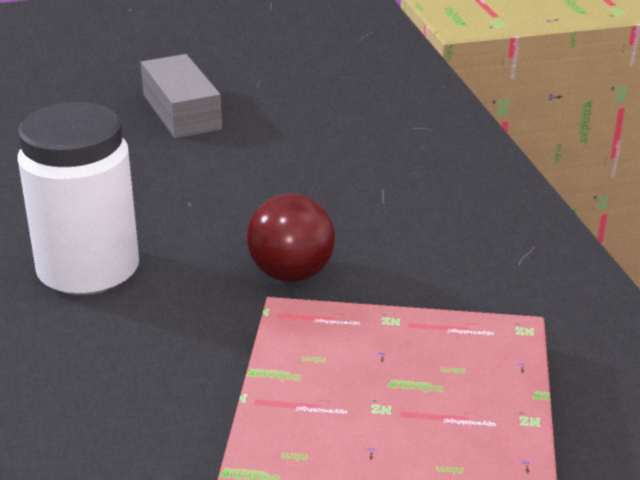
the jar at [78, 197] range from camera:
68 centimeters
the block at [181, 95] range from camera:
90 centimeters
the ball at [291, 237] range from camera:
70 centimeters
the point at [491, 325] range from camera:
66 centimeters
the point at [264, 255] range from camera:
71 centimeters
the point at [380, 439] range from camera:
58 centimeters
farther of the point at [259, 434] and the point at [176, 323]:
the point at [176, 323]
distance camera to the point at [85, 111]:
70 centimeters
